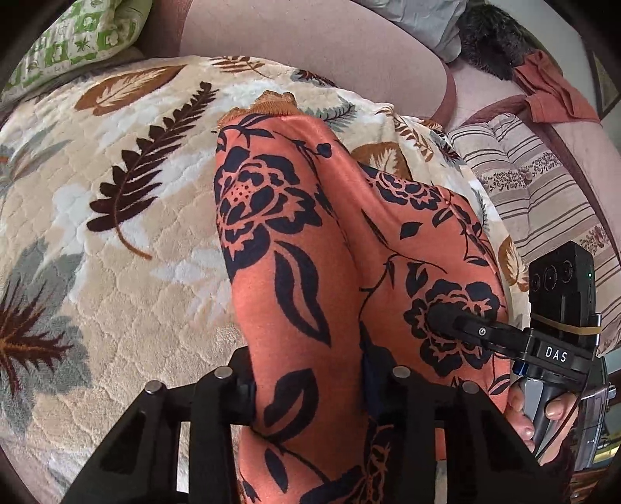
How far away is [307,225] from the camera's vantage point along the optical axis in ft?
0.311

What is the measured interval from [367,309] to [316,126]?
0.397ft

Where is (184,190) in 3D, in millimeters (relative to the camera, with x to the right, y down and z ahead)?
(-94, -58, 156)

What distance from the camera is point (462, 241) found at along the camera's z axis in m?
0.164

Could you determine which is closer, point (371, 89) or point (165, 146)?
point (165, 146)

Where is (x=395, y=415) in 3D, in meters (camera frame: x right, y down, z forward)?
(0.027, 0.048, 0.062)

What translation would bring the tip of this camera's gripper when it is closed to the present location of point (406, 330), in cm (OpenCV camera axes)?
(5.9, 0.4, 0.2)

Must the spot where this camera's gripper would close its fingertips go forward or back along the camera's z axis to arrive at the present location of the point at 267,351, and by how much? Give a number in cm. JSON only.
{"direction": "back", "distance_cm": 5.4}

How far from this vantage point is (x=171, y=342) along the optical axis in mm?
117

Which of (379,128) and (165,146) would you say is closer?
(165,146)

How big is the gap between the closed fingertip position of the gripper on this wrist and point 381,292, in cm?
4.7

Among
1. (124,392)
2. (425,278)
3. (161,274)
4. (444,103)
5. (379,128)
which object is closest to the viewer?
(124,392)

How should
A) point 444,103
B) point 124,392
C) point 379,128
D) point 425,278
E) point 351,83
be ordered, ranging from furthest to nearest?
point 444,103, point 351,83, point 379,128, point 425,278, point 124,392

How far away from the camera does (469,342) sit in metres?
0.125

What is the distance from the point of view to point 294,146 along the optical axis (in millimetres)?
122

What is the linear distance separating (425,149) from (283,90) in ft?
0.903

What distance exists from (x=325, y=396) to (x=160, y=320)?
0.106 meters

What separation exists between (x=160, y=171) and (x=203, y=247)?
0.079m

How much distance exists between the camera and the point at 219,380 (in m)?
0.069

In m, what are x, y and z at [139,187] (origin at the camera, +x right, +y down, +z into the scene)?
(-0.129, -0.060, 0.140)

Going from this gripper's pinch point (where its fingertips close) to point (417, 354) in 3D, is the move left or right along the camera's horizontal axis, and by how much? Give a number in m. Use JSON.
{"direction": "right", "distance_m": 0.067}

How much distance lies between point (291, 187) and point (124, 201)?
0.131m

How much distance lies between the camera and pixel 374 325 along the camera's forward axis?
128 mm

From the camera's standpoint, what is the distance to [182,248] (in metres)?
0.141

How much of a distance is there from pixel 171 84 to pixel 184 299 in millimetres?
269

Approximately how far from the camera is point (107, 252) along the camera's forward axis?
0.115 m

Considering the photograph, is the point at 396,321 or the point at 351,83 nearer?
the point at 396,321
